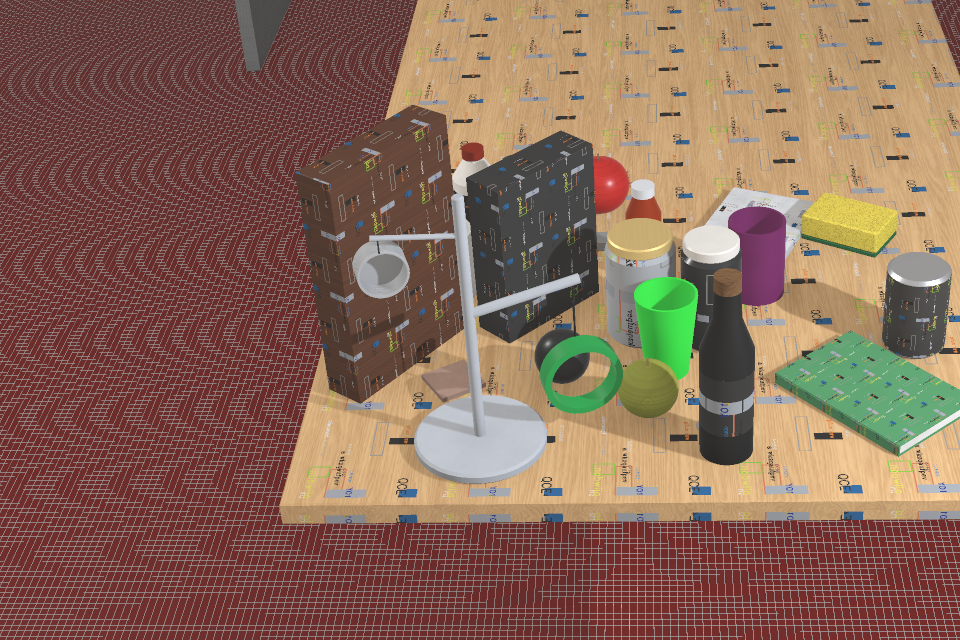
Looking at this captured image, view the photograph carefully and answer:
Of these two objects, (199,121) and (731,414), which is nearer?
(731,414)

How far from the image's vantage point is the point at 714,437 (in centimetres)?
179.1

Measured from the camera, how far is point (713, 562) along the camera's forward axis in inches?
113.93

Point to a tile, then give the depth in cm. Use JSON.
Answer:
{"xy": [450, 381], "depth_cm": 196.9}

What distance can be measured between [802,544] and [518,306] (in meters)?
1.122

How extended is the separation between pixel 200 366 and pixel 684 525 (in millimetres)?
1157

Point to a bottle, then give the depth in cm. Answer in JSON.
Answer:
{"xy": [726, 376], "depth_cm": 174.0}

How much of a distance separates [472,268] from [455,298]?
8.6 centimetres

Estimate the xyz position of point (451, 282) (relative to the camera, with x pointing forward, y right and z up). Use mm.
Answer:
(2019, -35, 47)

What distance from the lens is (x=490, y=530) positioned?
301.1 centimetres

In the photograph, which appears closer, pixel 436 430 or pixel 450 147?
pixel 436 430

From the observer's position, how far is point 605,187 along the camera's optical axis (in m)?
2.236

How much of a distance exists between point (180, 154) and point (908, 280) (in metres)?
2.831

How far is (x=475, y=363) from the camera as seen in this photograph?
1.805 metres

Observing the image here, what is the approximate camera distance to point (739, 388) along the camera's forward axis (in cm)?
175.0

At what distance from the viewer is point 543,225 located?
1.994m

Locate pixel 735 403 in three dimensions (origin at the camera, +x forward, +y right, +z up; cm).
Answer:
(176.0, 27.7, -9.0)

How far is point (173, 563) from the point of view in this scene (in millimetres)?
3002

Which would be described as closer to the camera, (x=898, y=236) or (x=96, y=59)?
(x=898, y=236)
